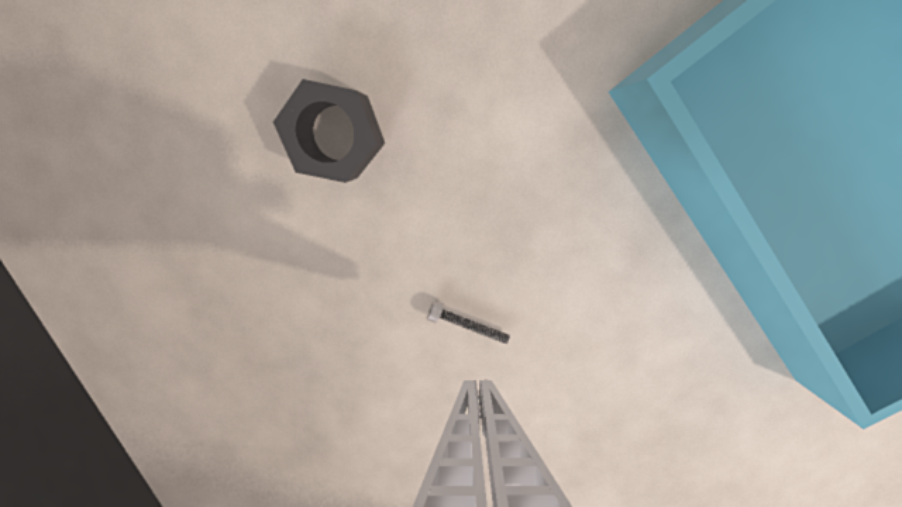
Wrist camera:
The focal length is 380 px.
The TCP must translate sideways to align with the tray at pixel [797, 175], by six inches right.
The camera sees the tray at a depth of seven inches.
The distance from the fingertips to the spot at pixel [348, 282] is four inches.
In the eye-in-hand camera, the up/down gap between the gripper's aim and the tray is three inches up.
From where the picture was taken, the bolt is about eight inches away.
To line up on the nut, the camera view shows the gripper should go up.
